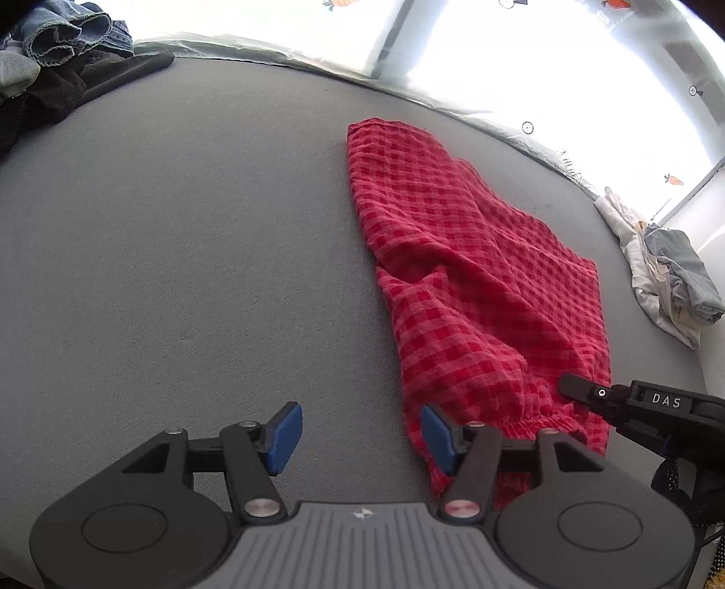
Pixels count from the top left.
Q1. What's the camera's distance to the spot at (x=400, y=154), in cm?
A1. From where the picture was taken, the spot at (x=400, y=154) is about 34.0 centimeters away.

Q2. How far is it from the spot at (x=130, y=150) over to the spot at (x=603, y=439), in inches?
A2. The 3D distance between the spot at (x=130, y=150) and the spot at (x=603, y=439) comes to 21.9 inches.

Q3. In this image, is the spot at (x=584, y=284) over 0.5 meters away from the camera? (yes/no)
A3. No.

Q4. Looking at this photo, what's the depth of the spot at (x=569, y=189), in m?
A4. The range from the camera to the spot at (x=569, y=189) is 0.593 meters.

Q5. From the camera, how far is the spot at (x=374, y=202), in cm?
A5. Seen from the camera, the spot at (x=374, y=202) lies at a depth of 29.4 centimeters.

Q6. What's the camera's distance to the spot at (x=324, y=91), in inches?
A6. The spot at (x=324, y=91) sits 17.2 inches from the camera.

